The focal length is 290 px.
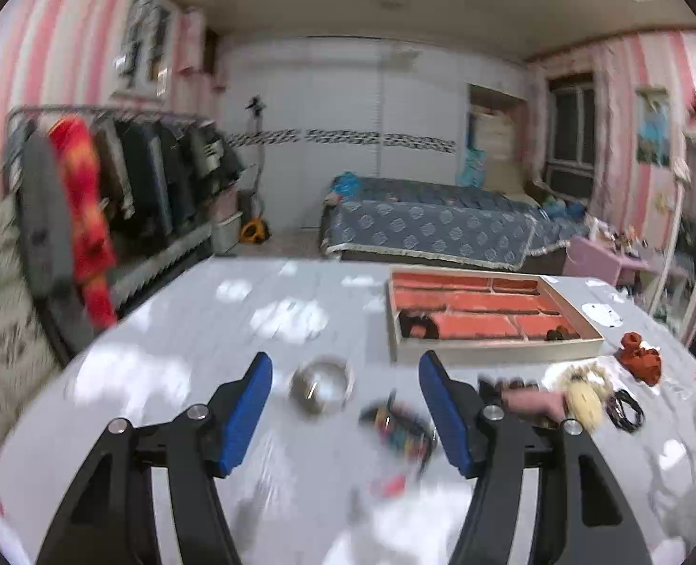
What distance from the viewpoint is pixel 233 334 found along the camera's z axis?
0.371m

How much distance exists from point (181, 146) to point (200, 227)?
872 mm

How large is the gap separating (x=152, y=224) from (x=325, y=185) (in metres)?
2.361

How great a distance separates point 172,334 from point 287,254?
252.5cm

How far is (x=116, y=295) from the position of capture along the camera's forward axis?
1.174 meters

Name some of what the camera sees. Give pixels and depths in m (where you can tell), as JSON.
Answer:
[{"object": "blurred multicoloured bracelet", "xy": [397, 429]}, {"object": "silver bangle", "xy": [321, 386]}, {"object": "grey table", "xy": [163, 346], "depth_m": 0.327}]

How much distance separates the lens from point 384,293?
51.4 centimetres

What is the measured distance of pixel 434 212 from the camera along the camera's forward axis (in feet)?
5.150

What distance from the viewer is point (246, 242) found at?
3.101m

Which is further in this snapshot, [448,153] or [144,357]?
[448,153]

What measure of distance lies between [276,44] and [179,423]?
4.000 metres

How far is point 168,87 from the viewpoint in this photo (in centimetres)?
181.3

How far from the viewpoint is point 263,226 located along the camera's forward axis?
3.118 meters

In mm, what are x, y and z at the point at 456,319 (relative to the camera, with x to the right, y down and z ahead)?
(168, 58, 429)

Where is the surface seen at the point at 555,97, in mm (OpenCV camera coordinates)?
(2635, -2324, 2410)

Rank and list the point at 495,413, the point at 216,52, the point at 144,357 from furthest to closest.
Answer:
1. the point at 216,52
2. the point at 144,357
3. the point at 495,413

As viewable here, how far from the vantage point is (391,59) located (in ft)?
8.988

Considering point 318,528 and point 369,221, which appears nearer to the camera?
point 318,528
